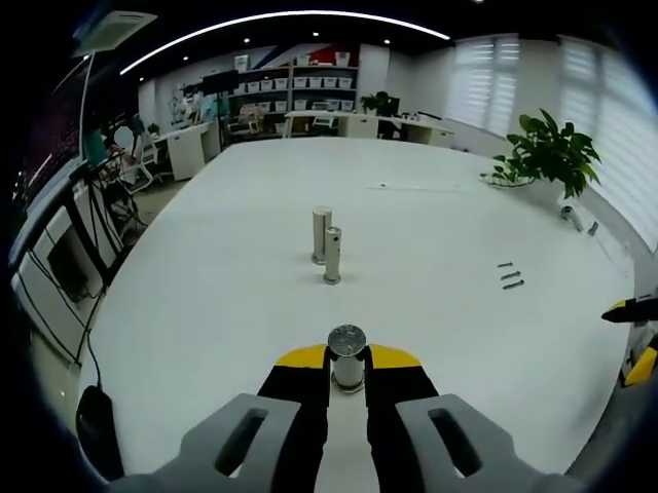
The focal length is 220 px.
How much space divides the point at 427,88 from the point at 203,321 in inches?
200.10

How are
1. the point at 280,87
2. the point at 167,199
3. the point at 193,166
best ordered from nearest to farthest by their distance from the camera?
the point at 167,199, the point at 193,166, the point at 280,87

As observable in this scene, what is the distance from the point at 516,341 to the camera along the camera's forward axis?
168 mm

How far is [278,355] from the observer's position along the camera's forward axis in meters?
0.160

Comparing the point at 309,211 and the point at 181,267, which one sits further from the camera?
the point at 309,211

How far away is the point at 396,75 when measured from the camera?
3.767 m

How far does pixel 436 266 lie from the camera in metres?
0.259

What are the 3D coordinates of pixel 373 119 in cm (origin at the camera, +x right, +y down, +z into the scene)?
(37.9, -167.6, 240.2)

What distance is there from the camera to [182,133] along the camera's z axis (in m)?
2.054

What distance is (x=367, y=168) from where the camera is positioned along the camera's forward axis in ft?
1.755

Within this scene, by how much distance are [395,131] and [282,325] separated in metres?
3.962

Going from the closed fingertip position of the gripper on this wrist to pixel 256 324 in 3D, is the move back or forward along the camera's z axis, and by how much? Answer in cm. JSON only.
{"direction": "forward", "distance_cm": 6.6}

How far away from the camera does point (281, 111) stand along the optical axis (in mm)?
3922

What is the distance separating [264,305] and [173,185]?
11.506ft

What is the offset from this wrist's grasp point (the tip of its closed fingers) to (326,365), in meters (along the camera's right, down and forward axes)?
(-0.011, -0.008, -0.030)

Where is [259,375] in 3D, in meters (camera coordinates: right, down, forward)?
(-0.068, 0.100, 0.144)

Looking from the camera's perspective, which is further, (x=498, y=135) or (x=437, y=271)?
(x=498, y=135)

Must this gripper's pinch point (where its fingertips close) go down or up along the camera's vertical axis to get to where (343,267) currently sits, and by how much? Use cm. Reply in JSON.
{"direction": "up", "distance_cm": 3.9}

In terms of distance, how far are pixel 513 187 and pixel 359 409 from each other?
88.0 cm

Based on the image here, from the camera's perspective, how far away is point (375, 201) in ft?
1.264

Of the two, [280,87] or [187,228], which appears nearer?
[187,228]

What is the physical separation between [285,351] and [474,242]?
311 millimetres

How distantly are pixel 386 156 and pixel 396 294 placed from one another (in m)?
0.572

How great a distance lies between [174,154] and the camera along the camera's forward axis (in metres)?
2.164

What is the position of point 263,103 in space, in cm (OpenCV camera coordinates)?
(-176.4, -324.8, 374.1)

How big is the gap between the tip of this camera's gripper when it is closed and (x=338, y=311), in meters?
0.086

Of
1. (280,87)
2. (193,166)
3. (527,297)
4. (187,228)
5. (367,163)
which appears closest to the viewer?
(527,297)
